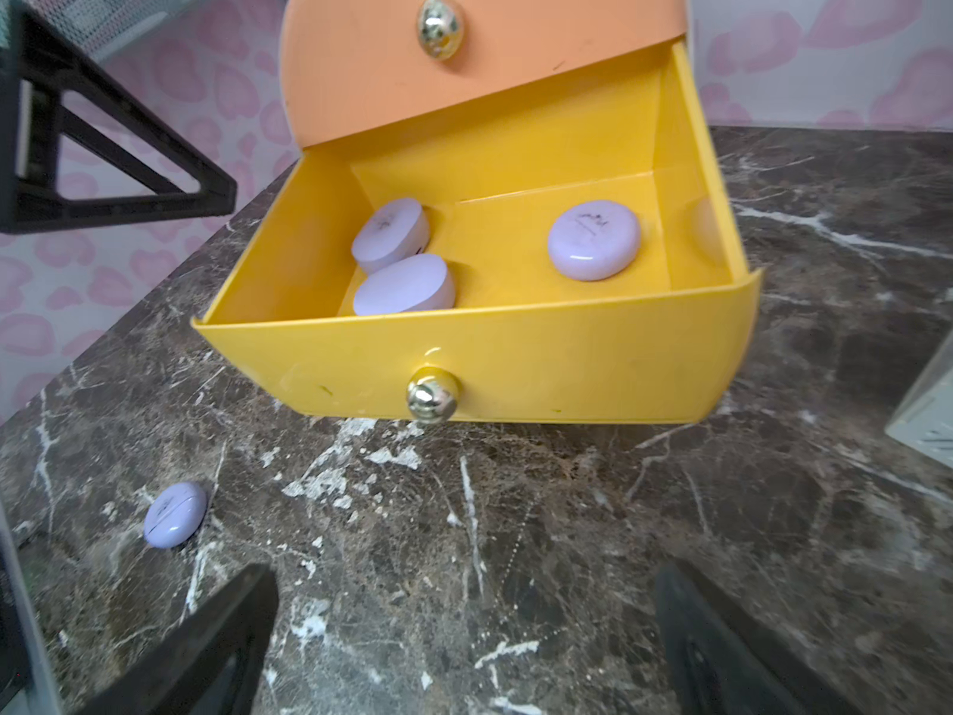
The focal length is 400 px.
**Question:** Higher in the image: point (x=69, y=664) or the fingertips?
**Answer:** the fingertips

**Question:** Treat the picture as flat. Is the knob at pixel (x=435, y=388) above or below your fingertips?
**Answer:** above

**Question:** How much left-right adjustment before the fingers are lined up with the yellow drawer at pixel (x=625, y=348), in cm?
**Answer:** right by 5.5 cm

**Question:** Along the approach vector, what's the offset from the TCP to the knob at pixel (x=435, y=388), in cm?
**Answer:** 7.6 cm

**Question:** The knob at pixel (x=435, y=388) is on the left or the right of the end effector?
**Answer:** left

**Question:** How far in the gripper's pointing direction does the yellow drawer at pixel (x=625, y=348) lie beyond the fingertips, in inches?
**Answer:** 2.4 in

